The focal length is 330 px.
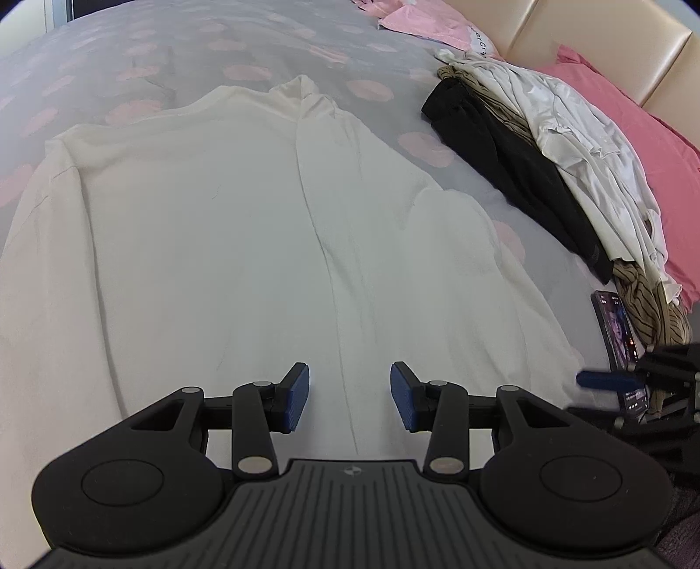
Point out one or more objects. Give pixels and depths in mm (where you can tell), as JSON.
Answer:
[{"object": "pink pillow", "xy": [647, 131]}, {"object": "black garment", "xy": [516, 184], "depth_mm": 355}, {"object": "olive striped cloth", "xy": [647, 301]}, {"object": "beige padded headboard", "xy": [590, 39]}, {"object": "white crumpled shirt", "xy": [582, 145], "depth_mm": 400}]

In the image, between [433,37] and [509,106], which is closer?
[509,106]

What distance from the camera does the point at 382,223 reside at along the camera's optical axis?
268 millimetres

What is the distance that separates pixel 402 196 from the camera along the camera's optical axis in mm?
292

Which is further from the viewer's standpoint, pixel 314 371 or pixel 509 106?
pixel 509 106

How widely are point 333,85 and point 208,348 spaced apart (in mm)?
394

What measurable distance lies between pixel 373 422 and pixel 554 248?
0.966ft

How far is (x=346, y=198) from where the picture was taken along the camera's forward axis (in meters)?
0.272

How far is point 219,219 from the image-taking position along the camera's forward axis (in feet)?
0.753

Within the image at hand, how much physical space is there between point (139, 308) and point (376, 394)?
0.163 metres

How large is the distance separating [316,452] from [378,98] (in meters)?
0.436

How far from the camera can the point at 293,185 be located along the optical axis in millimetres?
264

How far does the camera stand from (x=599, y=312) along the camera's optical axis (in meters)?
0.296

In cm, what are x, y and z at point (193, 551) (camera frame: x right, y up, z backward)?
(-2.6, -4.2, -3.5)

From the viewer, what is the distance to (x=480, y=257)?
280 millimetres

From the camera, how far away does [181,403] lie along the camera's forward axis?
83 mm

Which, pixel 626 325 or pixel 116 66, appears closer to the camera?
pixel 626 325

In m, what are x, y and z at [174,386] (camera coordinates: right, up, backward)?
(-0.104, -0.055, -0.165)
